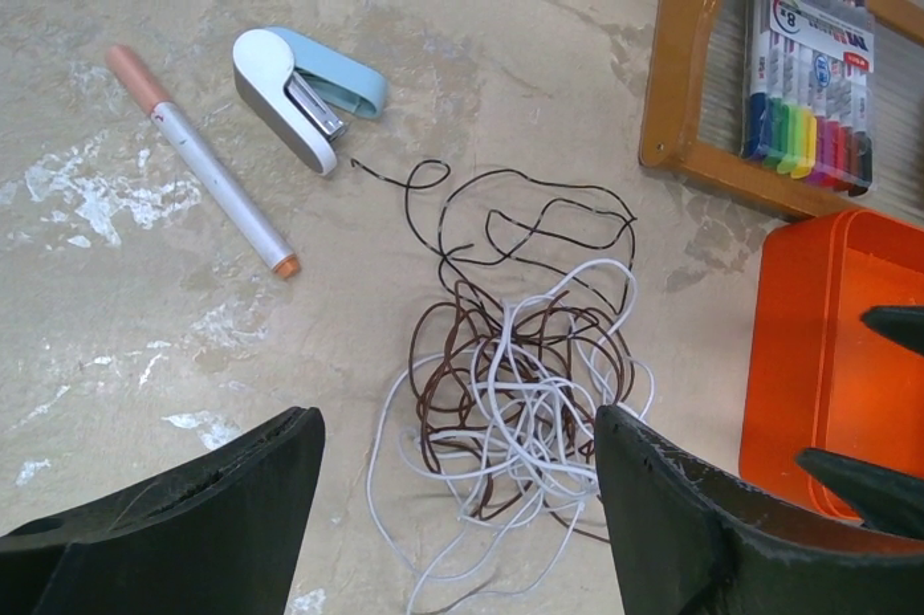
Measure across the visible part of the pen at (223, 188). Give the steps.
True size ~ 12.6 cm
Edges: (111, 47), (293, 275)
Size in the image = sqrt((293 - 111)**2 + (275 - 47)**2) = 292 px
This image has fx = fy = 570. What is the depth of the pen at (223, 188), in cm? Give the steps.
Distance from the camera = focal length * true size / size in the image = 570 * 12.6 / 292 = 24.6 cm
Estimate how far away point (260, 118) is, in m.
0.277
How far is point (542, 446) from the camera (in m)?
0.310
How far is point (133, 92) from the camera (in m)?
0.254
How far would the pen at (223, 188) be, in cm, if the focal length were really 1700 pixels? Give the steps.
Distance from the camera = focal length * true size / size in the image = 1700 * 12.6 / 292 = 73.4 cm
